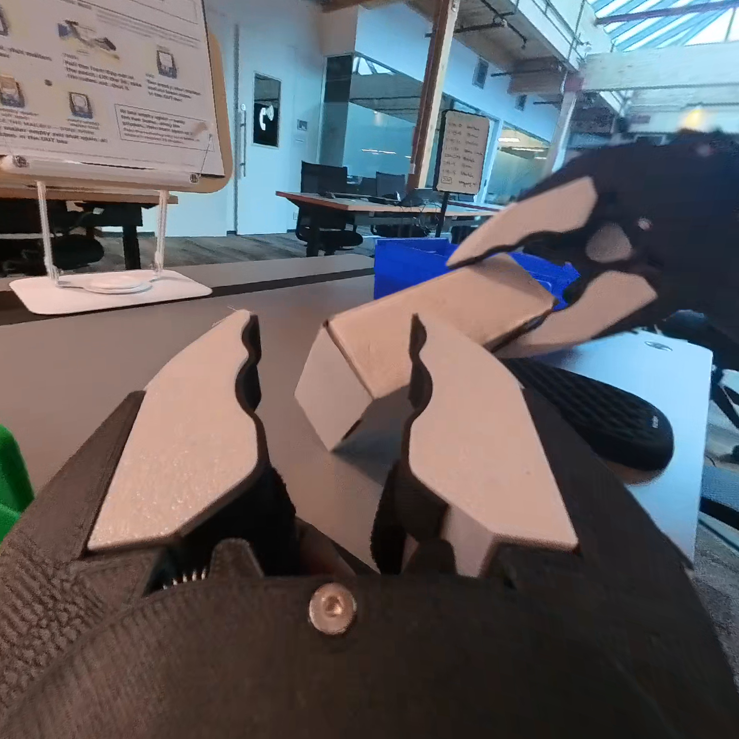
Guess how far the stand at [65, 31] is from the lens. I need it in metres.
around 0.377 metres

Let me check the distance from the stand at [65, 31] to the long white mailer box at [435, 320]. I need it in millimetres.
around 571 millimetres

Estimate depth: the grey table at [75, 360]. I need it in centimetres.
around 33.8 centimetres

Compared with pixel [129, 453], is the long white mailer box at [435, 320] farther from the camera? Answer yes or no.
yes

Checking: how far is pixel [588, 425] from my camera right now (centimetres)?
around 33.9 centimetres

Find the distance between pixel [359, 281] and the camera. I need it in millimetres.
around 769 millimetres

